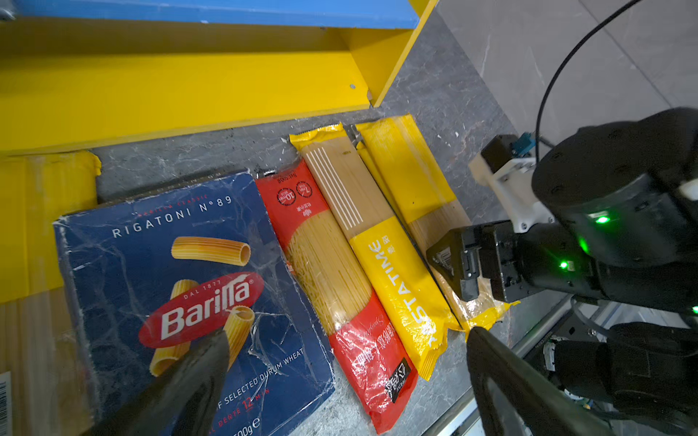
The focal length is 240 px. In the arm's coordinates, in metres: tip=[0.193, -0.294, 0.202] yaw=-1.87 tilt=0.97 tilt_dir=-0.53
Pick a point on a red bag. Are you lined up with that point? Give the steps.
Red bag: at (333, 271)
Going straight down, the gripper lands at: (298, 345)
Gap right in the picture ≈ 0.037 m
Gap up in the picture ≈ 0.067 m
Picture right, in the arm's axes = (cos(yaw), sin(yaw)) = (cos(-1.87), sin(-1.87)) = (-0.295, -0.956)
Picture up, in the arm's axes = (-sin(yaw), cos(yaw)) = (0.956, -0.295)
Move = gap right · picture right + gap up · picture up = 0.037 · (-0.295, -0.956) + 0.067 · (0.956, -0.295) = (0.053, -0.055) m
New position = tip + move = (0.193, -0.294) + (0.053, -0.055) = (0.246, -0.349) m
Distance to move = √(0.053² + (-0.055)²) = 0.076 m
Lined up (within 0.02 m)? 0.076 ≥ 0.02, so no
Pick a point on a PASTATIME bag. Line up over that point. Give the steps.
PASTATIME bag: at (393, 271)
Going straight down, the gripper lands at: (298, 345)
Gap right in the picture ≈ 0.110 m
Gap up in the picture ≈ 0.072 m
Picture right, in the arm's axes = (cos(yaw), sin(yaw)) = (cos(-1.87), sin(-1.87)) = (-0.295, -0.956)
Picture up, in the arm's axes = (-sin(yaw), cos(yaw)) = (0.956, -0.295)
Move = gap right · picture right + gap up · picture up = 0.110 · (-0.295, -0.956) + 0.072 · (0.956, -0.295) = (0.036, -0.126) m
New position = tip + move = (0.193, -0.294) + (0.036, -0.126) = (0.229, -0.420) m
Distance to move = √(0.036² + (-0.126)²) = 0.131 m
Lined up already (within 0.02 m)? 0.131 ≥ 0.02, so no
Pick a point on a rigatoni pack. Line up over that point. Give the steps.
Rigatoni pack: at (169, 263)
Going straight down, the gripper lands at: (298, 345)
Gap right in the picture ≈ -0.106 m
Gap up in the picture ≈ 0.055 m
Picture right, in the arm's axes = (cos(yaw), sin(yaw)) = (cos(-1.87), sin(-1.87)) = (-0.295, -0.956)
Picture up, in the arm's axes = (-sin(yaw), cos(yaw)) = (0.956, -0.295)
Move = gap right · picture right + gap up · picture up = -0.106 · (-0.295, -0.956) + 0.055 · (0.956, -0.295) = (0.084, 0.085) m
New position = tip + move = (0.193, -0.294) + (0.084, 0.085) = (0.277, -0.209) m
Distance to move = √(0.084² + 0.085²) = 0.120 m
Lined up already (within 0.02 m)? 0.120 ≥ 0.02, so no
